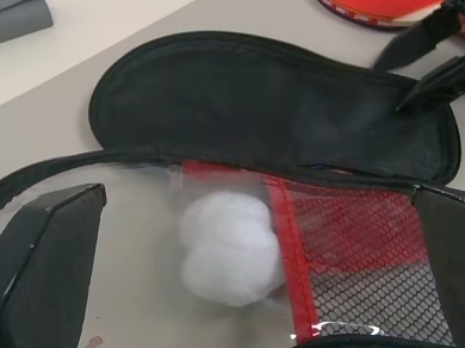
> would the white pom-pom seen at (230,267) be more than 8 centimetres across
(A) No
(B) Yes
A
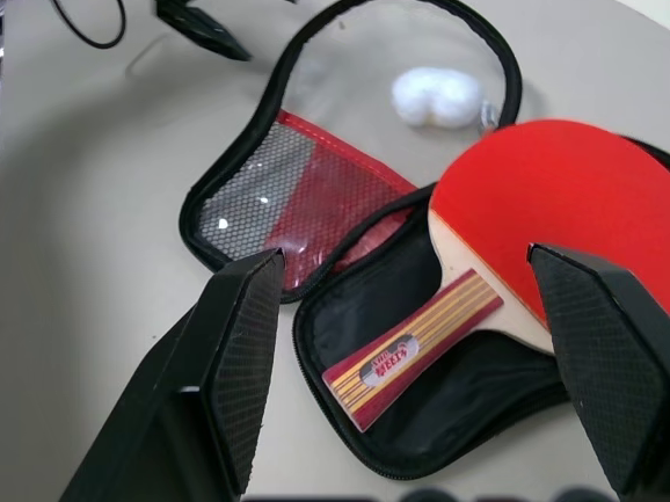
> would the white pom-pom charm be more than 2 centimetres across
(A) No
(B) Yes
B
